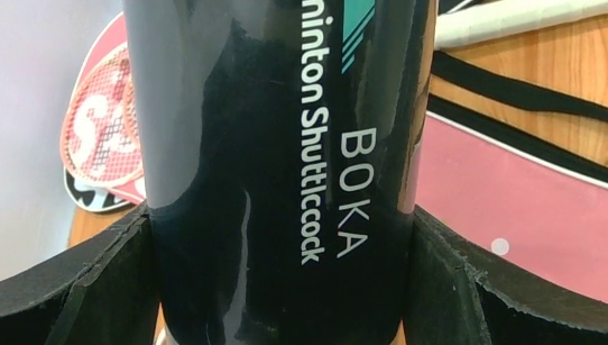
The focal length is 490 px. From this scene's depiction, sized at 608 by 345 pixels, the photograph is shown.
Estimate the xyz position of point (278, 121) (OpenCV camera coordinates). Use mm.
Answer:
(-5, -10, 92)

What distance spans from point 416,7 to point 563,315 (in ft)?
0.20

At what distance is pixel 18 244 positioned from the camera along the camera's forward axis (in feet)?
2.04

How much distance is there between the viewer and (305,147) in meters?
0.09

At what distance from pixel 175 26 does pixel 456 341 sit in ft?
0.27

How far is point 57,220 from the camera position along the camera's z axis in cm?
66.2

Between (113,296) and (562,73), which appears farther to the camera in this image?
(562,73)

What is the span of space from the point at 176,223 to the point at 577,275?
24.3 centimetres

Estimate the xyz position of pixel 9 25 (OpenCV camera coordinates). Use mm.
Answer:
(-396, -198, 626)

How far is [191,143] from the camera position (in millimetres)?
99

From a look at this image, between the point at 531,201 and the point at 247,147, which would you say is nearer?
the point at 247,147

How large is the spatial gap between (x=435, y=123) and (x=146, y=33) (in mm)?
280

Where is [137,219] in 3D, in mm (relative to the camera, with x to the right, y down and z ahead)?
(-42, 12, 120)

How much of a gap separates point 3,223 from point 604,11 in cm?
67.0

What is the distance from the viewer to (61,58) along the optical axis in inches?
26.73

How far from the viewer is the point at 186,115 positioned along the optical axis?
0.318 ft

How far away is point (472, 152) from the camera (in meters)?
0.32

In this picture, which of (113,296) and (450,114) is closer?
(113,296)

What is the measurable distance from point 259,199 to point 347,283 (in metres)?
0.03

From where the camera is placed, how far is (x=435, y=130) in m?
0.34

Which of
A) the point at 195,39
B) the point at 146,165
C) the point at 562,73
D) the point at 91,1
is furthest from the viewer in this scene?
the point at 91,1

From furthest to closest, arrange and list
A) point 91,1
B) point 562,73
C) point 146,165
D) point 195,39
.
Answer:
point 91,1 > point 562,73 > point 146,165 > point 195,39

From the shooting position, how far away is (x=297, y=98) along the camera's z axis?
0.09 m
